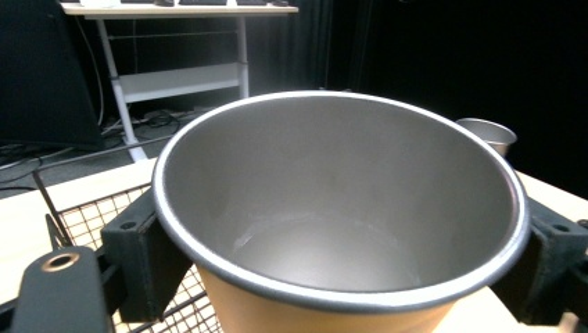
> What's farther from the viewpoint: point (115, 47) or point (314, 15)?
point (314, 15)
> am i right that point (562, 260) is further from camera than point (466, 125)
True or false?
false
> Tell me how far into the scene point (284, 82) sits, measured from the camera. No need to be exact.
2.5m
